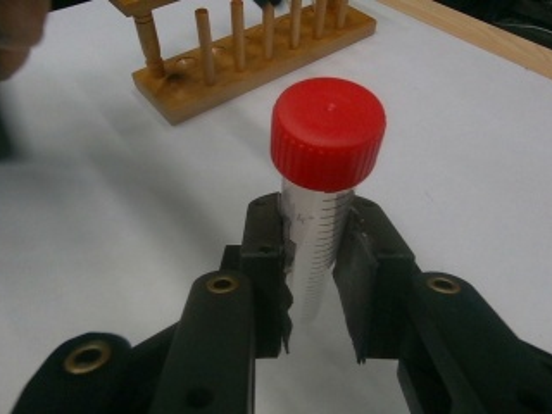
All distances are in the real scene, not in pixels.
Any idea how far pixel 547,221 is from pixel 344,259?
22.5 centimetres

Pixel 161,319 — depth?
20.3 centimetres

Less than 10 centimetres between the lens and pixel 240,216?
no

